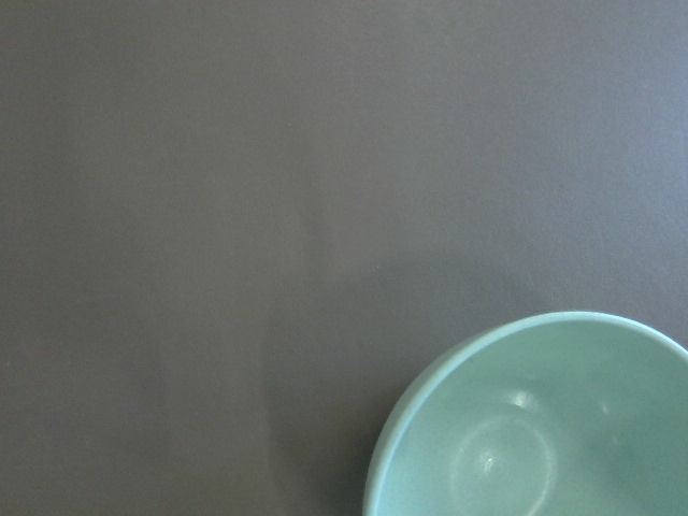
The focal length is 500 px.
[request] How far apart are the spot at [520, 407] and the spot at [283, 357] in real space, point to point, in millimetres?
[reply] 96 mm.
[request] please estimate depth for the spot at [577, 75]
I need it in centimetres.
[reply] 22.4 cm.
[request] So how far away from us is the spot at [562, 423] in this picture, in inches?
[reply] 7.7 in.
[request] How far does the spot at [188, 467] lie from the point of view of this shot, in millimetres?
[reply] 190 mm.
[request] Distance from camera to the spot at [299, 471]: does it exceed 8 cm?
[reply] Yes.
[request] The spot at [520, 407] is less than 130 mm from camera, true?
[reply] No.
